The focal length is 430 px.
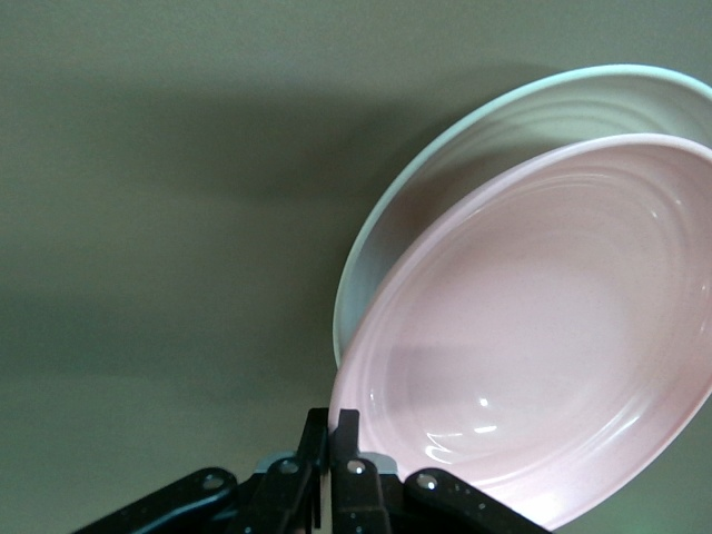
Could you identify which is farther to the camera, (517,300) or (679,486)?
(679,486)

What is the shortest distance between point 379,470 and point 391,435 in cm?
5.5

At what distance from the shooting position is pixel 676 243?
6.50 inches

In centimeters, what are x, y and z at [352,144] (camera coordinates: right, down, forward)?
(-0.3, -4.8, 16.0)

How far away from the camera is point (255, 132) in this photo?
6.01 inches

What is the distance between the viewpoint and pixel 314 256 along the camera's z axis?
7.11 inches

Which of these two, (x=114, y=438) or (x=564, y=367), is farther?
(x=114, y=438)

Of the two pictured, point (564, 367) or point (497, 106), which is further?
point (564, 367)

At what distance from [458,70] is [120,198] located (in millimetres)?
131

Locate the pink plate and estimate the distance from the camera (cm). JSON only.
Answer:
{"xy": [545, 334], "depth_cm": 18.0}

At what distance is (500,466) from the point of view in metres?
0.200

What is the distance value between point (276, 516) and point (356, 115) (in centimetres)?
12.8

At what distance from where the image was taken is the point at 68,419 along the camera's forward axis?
0.199 meters

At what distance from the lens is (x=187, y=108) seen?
0.475 ft

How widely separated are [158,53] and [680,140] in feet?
0.553

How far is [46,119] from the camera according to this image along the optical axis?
0.456 ft

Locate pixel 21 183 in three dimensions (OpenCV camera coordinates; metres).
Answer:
(-0.116, -0.030, 0.147)

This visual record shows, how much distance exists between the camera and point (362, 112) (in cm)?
15.6
